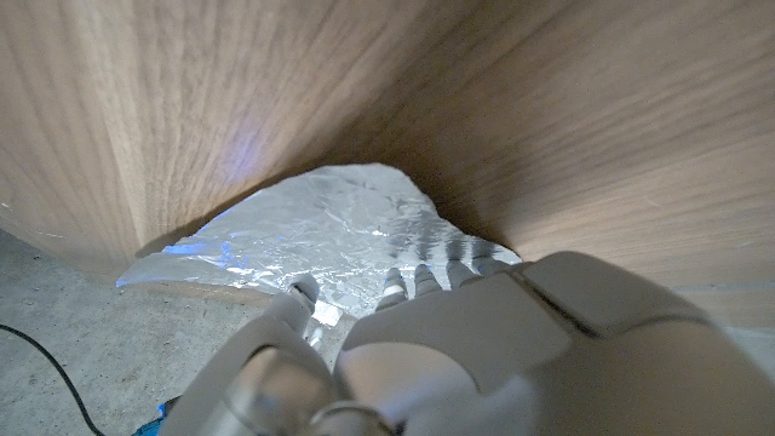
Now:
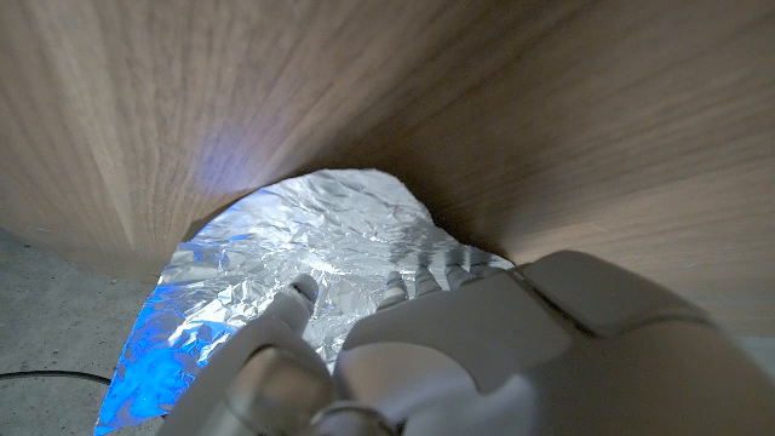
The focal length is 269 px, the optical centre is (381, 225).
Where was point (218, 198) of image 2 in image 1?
[239, 185]
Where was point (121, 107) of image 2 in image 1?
[144, 75]
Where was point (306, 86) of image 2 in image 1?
[354, 32]
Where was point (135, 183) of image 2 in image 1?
[151, 173]
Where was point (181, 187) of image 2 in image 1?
[200, 175]
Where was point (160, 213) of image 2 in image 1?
[175, 209]
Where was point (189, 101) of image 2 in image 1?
[219, 62]
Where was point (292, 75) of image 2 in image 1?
[340, 18]
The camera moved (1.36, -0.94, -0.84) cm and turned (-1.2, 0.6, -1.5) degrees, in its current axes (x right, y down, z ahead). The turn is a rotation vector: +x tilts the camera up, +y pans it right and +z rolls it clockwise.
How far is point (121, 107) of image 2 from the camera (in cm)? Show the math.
Match in image 1: (144, 75)
Lens distortion: small, but non-square pixels can throw off triangulation
Depth ≈ 8.7 cm
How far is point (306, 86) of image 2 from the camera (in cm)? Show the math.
Match in image 1: (354, 32)
Lens distortion: small, but non-square pixels can throw off triangulation
Depth ≈ 7.0 cm
